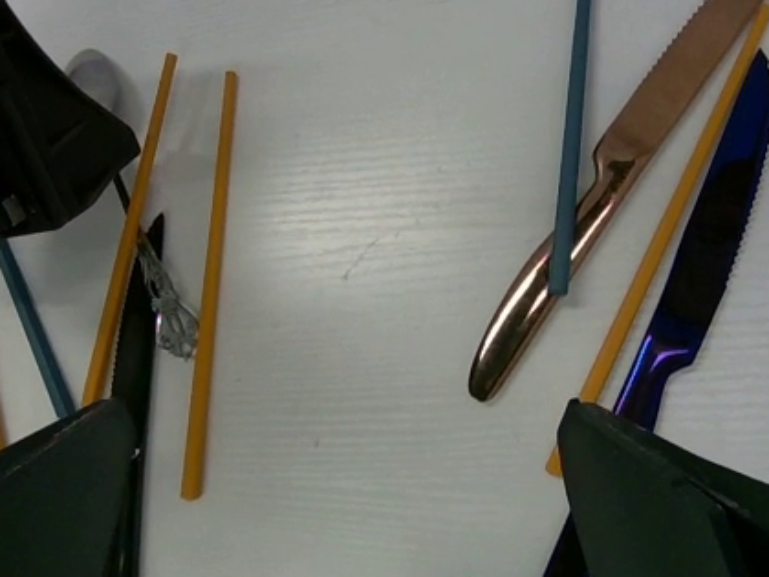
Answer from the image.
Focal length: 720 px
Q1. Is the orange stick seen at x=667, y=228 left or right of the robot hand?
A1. right

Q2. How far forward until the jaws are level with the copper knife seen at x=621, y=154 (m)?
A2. 0.138

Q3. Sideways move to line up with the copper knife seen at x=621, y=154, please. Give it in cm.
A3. 10.3 to the right

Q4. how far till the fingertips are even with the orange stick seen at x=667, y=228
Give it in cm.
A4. 11.3

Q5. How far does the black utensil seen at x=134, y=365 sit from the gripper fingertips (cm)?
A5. 19.1

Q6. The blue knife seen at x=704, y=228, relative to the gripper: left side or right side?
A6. right

